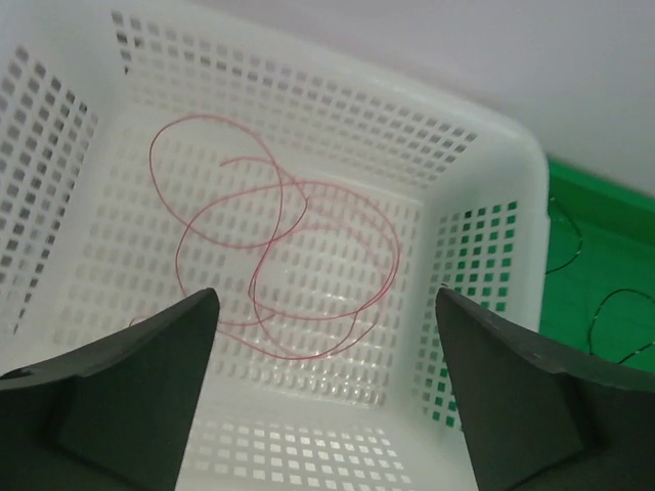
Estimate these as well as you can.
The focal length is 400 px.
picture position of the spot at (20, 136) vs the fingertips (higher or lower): higher
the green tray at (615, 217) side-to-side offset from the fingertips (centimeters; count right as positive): +26.7
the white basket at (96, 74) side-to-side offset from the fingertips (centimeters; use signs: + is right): -16.0
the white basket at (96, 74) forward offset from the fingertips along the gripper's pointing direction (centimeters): 18.8
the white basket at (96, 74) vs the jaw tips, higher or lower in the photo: higher
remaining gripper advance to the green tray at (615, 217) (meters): 0.177
